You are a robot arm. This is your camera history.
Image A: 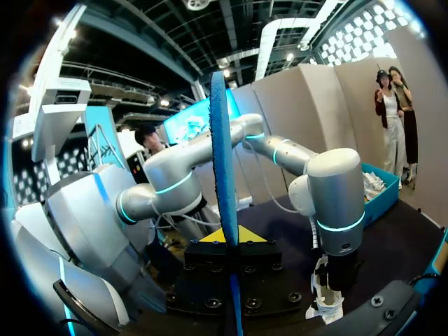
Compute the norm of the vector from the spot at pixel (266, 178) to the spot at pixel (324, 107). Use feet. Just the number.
4.3
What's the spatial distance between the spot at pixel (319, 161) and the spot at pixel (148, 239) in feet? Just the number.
2.1
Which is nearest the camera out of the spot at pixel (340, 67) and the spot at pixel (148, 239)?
spot at pixel (148, 239)
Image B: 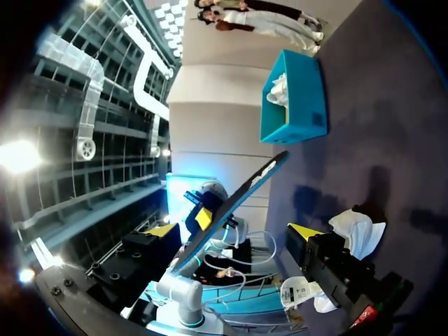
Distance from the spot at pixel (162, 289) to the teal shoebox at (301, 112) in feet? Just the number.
2.5
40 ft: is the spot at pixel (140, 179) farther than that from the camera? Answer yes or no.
no
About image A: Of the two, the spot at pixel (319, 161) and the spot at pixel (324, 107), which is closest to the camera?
spot at pixel (319, 161)
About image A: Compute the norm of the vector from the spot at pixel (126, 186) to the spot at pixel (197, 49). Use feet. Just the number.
17.5
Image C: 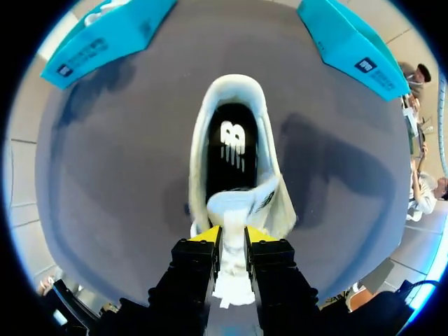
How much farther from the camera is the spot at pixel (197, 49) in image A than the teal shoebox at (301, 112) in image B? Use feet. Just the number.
10.6
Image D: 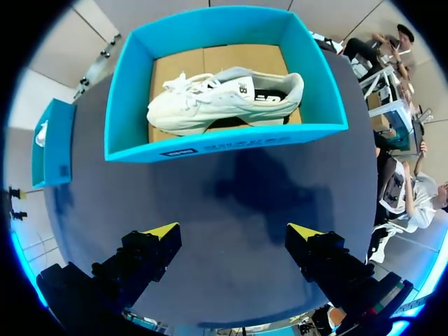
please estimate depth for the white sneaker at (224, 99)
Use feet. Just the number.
0.6
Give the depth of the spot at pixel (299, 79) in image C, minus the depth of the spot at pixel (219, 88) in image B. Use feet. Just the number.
-4.6
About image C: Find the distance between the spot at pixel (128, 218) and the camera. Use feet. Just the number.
0.6
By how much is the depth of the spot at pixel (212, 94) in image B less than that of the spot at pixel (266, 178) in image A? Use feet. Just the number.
1.8
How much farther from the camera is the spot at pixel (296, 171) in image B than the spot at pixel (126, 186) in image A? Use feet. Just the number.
0.5
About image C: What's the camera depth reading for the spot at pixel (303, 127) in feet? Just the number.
0.7
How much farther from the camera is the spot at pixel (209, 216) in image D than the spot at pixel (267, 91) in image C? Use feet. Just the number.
0.3
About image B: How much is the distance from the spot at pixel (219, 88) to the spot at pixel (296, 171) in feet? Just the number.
5.0
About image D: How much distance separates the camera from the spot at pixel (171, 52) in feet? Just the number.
0.9
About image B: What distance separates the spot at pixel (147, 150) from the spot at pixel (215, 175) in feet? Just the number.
15.7
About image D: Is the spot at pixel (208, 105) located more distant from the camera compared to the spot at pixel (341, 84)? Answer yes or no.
no
